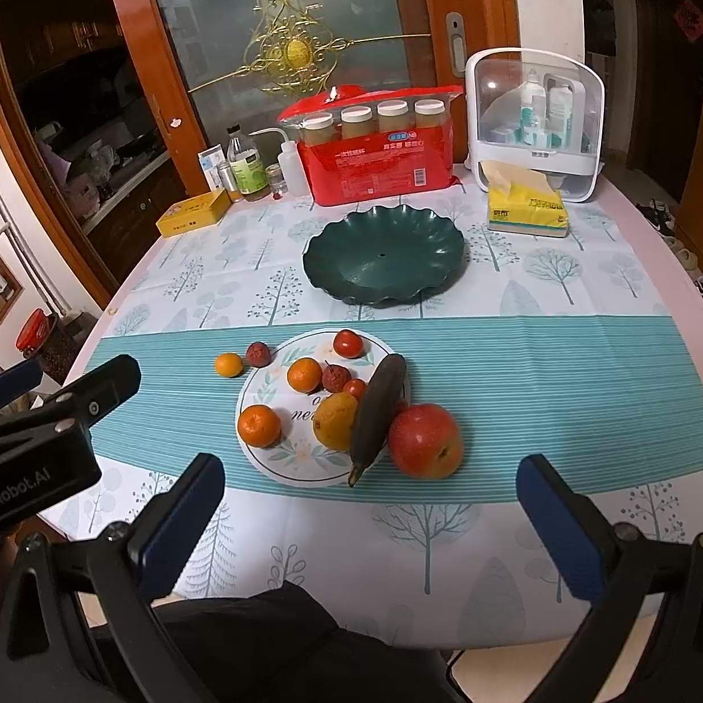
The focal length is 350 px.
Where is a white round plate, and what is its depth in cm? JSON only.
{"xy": [298, 460], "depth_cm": 34.7}
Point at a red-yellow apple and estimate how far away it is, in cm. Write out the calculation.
Location: (424, 436)
Endpoints: (388, 441), (462, 441)
Size in the image = 462 - 388 = 74 px
Actual size ≈ 6.4 cm
Distance = focal length * actual size / size in the image = 350 * 6.4 / 74 = 30.3 cm
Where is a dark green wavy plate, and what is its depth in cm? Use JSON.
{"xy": [383, 254], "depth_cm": 52.5}
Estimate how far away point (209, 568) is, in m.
0.28
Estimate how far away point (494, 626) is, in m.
0.22
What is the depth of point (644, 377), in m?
0.33
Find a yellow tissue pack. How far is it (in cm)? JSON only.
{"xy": [522, 200], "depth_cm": 48.3}
